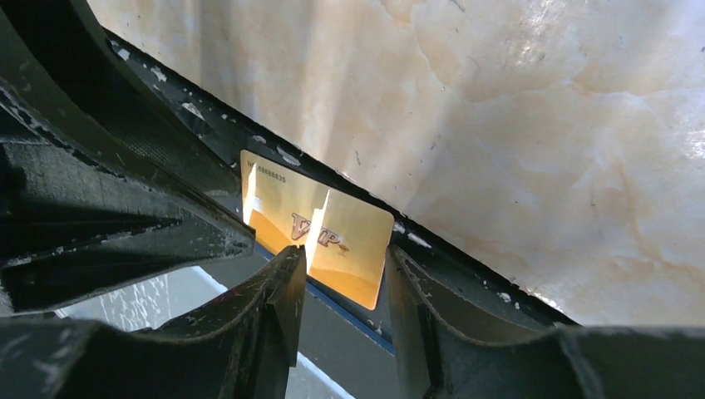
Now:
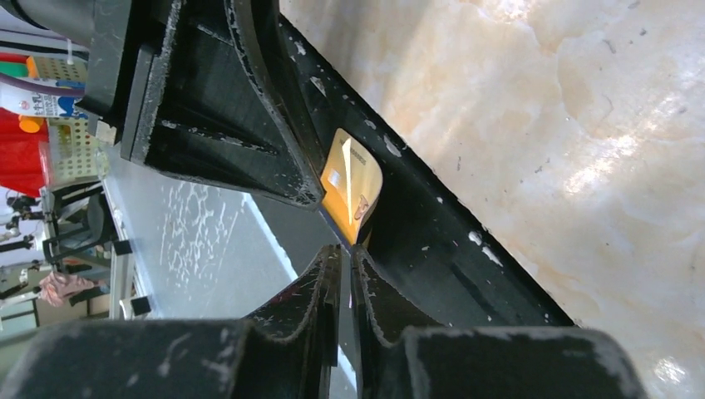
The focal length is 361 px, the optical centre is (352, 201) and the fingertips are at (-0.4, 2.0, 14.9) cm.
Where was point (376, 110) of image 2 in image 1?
[259, 122]
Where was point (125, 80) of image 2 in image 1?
out of view
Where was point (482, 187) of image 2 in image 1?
[387, 175]
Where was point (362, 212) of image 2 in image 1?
[300, 230]
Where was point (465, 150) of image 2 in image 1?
[359, 143]
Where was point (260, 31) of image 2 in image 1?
[94, 75]
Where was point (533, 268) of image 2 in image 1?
[459, 241]
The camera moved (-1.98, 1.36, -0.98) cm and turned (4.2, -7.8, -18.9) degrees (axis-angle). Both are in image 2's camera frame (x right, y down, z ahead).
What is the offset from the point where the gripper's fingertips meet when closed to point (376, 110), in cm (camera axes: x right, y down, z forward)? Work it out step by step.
Match in image 1: (259, 122)
Lens distortion: small
With the camera's turn undone = (259, 122) rotated by (-4.2, 7.8, 18.9) degrees = (335, 133)
Shift in x = 335 − 376 = -41 px
Pixels from centre = 335 − 352 = -17 px
Depth = (focal length × move right − pixels from centre × move ahead) / shift = (361 × (-1.98) − (-17) × (-0.98)) / (-41) = (-714.78 − 16.66) / (-41) = -731.44 / (-41) = 17.8 cm
Right of the camera = (x − centre x) × depth / focal length = (376 − 352) × 17.8 / 361 = 1.2 cm
Down from the camera = (y − centre y) × depth / focal length = (110 − 201) × 17.8 / 361 = -4.5 cm
From the fingertips = (right, down, depth) − fingertips = (1.2, -4.5, 17.8) − (-0.4, 2.0, 14.9) = (1.6, -6.5, 2.9) cm
Would the fingertips close on that exact spot? no
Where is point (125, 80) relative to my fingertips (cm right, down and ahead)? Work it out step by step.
Match in image 1: out of view, so can't triangulate
Depth ≈ 13.0 cm
Right of the camera = (x − centre x) × depth / focal length = (125 − 352) × 13.0 / 361 = -8.2 cm
Down from the camera = (y − centre y) × depth / focal length = (80 − 201) × 13.0 / 361 = -4.4 cm
From the fingertips = (right, down, depth) − fingertips = (-8.2, -4.4, 13.0) − (-0.4, 2.0, 14.9) = (-7.8, -6.4, -1.9) cm
Would the fingertips close on that exact spot? no
